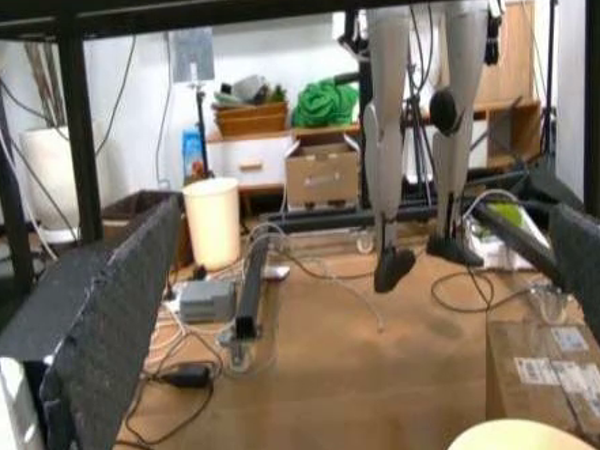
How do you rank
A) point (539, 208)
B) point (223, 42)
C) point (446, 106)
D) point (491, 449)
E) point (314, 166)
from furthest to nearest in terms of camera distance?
1. point (223, 42)
2. point (314, 166)
3. point (539, 208)
4. point (446, 106)
5. point (491, 449)

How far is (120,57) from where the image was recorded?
257.6cm

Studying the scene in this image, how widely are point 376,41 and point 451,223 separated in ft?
1.663

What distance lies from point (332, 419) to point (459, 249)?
0.539 meters

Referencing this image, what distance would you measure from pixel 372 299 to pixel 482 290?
0.397 metres

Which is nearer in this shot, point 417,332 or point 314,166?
point 417,332

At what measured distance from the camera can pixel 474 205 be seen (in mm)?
1869

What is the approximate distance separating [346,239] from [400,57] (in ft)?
3.560

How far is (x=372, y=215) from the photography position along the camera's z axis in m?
1.909

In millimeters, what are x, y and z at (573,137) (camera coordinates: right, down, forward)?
(1254, -299, 1937)

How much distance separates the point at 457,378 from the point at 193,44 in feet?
5.180

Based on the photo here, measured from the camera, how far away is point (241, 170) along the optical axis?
2355mm

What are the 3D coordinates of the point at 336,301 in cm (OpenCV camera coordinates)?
(14.0, 20.7, 161.6)

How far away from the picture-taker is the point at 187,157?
2.496m

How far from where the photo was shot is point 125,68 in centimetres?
256.1

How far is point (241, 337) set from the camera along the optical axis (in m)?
1.250

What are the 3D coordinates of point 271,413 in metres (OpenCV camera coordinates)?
(-0.069, 0.362, 1.144)

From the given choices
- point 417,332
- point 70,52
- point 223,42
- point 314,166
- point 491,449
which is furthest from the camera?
point 223,42

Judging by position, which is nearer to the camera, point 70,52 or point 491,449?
point 491,449

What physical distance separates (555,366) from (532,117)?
1.838 metres

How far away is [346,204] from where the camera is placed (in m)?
2.169

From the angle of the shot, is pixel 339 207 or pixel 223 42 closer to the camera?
pixel 339 207

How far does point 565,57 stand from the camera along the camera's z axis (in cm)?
196.8
